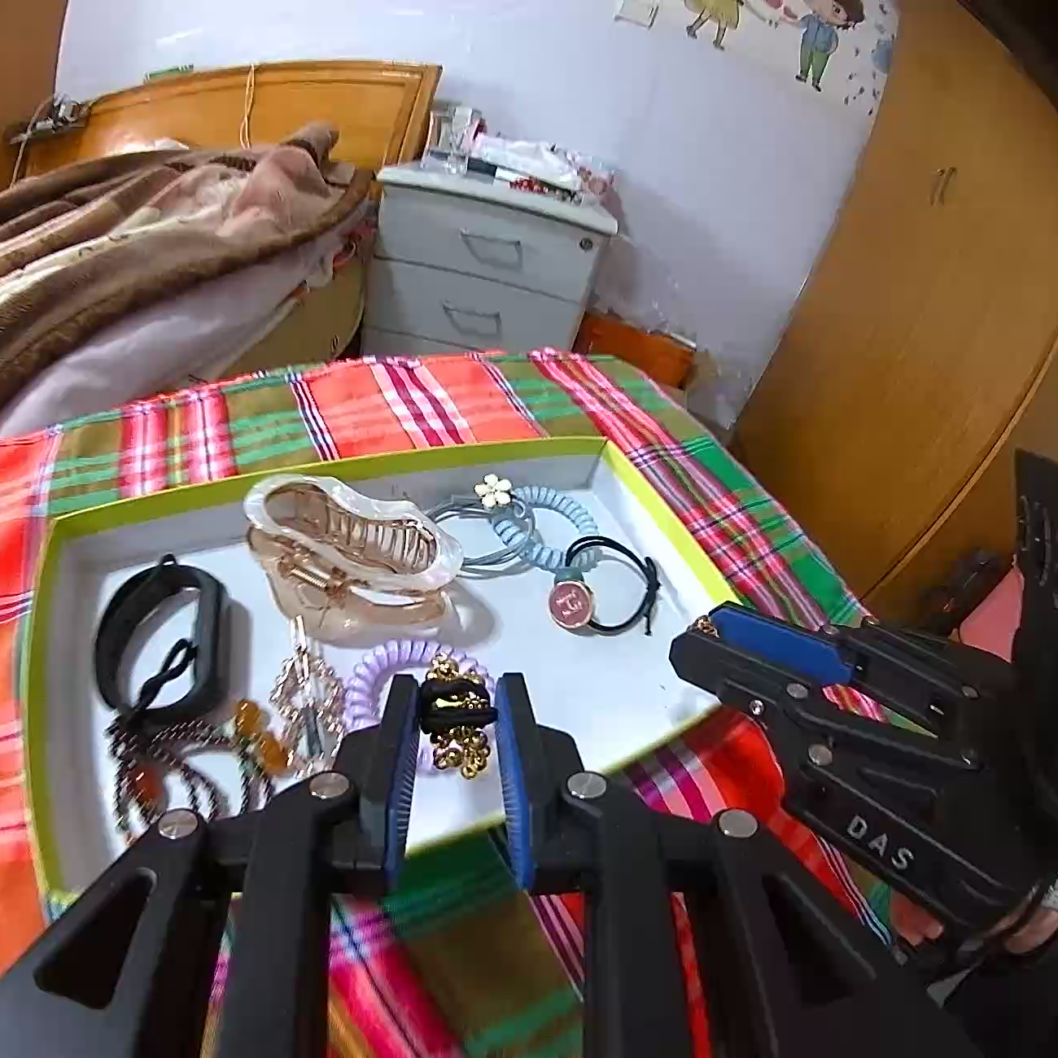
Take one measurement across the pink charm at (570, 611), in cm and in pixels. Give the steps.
Real span: about 2.1 cm
Edge pixels: (570, 579), (570, 630)
Span in the image = 630 - 579 = 51 px
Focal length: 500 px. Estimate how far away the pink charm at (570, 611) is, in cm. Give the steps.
Depth = focal length * real span / span in the image = 500 * 2.1 / 51 = 20.6 cm
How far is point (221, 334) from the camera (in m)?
0.478
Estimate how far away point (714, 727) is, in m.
0.193
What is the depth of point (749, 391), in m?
1.223
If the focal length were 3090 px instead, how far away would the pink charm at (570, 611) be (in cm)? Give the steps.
Depth = focal length * real span / span in the image = 3090 * 2.1 / 51 = 127.2 cm
